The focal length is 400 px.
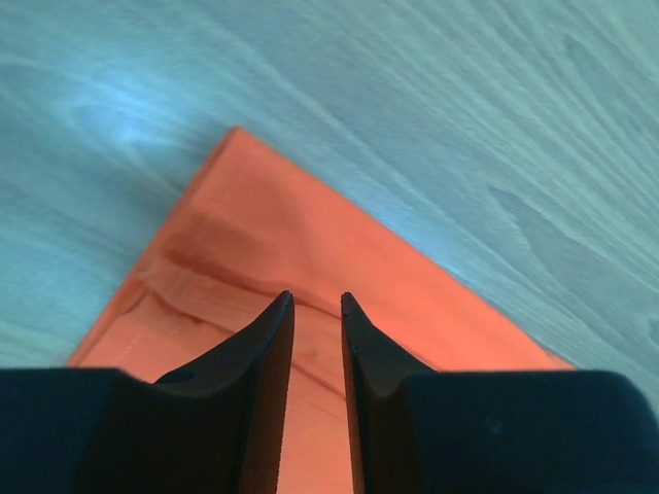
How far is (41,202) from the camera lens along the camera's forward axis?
0.160 metres

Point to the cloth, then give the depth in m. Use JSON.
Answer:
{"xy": [309, 238], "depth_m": 0.196}

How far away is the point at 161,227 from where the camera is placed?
0.176m

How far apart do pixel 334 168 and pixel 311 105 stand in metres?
0.031

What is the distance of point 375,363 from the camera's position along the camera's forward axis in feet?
0.269

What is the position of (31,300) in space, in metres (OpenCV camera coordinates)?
(-0.125, 0.020, 0.165)

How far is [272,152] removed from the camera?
0.169m

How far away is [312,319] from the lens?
20.5cm

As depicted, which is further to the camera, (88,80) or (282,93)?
(282,93)

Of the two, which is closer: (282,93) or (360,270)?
(282,93)

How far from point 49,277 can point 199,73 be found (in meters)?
0.106

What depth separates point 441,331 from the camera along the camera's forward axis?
0.231m

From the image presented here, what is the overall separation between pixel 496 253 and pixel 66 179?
0.728 ft

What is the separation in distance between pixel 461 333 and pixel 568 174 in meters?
0.119

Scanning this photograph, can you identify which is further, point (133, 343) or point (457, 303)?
point (457, 303)

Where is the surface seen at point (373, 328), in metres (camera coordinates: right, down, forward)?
(0.011, 0.020, 0.106)

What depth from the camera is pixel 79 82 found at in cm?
15.6

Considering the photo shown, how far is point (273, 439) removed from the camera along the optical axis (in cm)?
10.5
